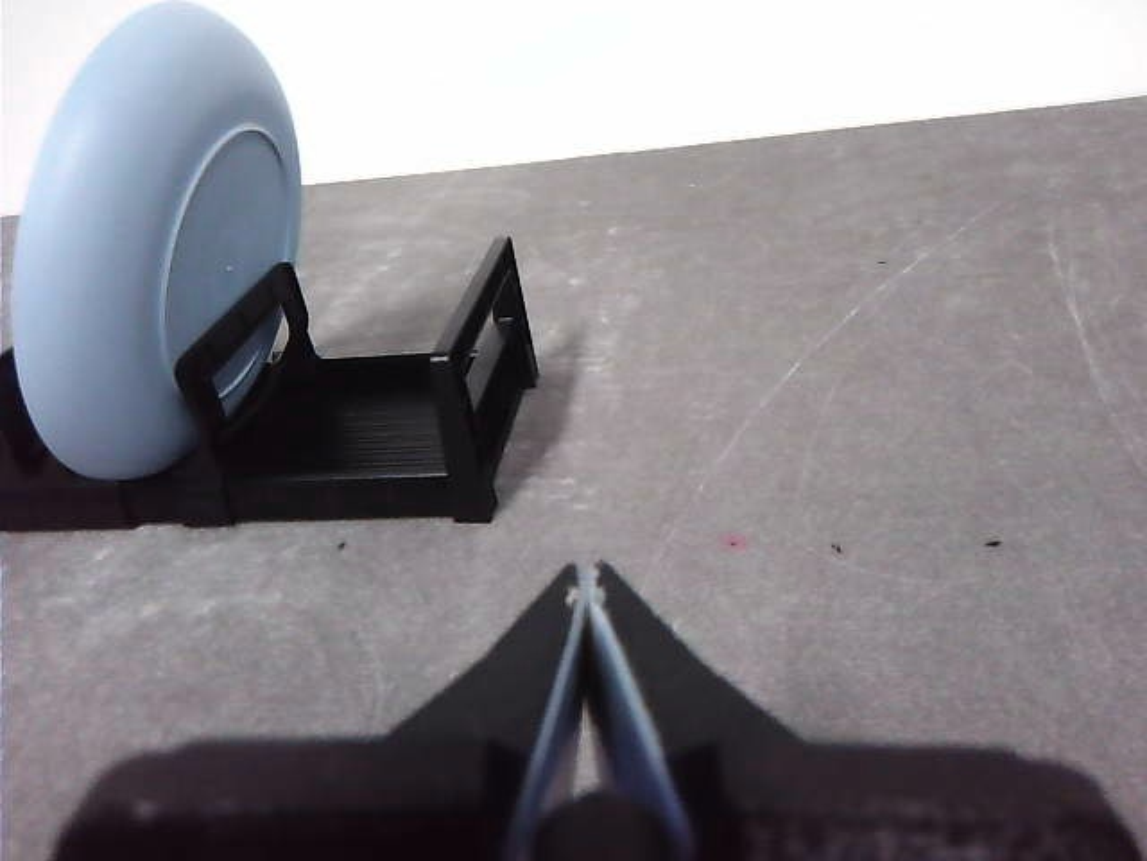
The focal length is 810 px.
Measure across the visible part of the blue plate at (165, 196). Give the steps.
Actual size ≈ 17.1 cm
Edges: (40, 434), (250, 44)
Apparent size = √((250 - 40)² + (434 - 44)²) = 443 px
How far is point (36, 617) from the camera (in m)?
0.323
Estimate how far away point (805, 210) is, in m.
0.571
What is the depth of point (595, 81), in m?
0.730
